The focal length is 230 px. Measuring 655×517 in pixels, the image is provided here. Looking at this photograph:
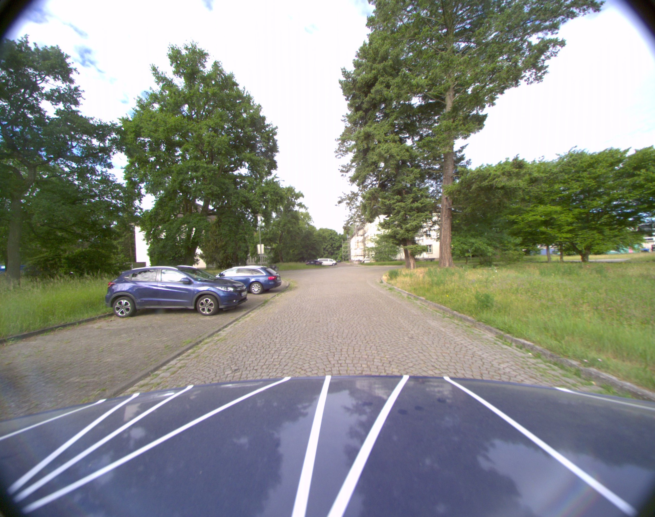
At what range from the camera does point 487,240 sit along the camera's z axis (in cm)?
1666

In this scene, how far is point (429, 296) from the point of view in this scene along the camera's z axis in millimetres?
8933

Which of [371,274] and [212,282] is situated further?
[371,274]

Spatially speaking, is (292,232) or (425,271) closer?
(425,271)

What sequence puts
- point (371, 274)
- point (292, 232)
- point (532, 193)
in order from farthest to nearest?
point (292, 232)
point (371, 274)
point (532, 193)

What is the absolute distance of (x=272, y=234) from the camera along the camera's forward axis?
5934 cm

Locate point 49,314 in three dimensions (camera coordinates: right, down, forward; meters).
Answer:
(-8.06, 1.53, 6.63)

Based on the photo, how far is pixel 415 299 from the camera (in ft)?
30.1

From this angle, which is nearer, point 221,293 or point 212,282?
point 221,293

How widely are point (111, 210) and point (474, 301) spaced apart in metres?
26.4

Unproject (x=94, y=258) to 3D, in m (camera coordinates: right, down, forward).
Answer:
(-24.12, -0.28, 23.66)

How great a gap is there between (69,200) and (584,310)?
91.6 feet

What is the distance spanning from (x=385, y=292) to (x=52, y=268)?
115 ft

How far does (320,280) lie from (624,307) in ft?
50.8

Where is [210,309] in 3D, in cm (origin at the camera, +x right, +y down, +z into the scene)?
(-365, 148, 710)

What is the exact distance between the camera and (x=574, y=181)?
20462 mm

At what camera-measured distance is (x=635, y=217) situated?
68.5ft

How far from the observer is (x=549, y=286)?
754cm

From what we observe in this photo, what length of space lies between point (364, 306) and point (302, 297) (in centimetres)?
346

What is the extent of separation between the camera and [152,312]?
7.10 m

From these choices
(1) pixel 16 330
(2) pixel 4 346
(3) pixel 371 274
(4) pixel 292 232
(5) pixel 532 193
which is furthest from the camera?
(4) pixel 292 232

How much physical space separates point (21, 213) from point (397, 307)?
2578cm

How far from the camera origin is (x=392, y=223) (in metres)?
18.7
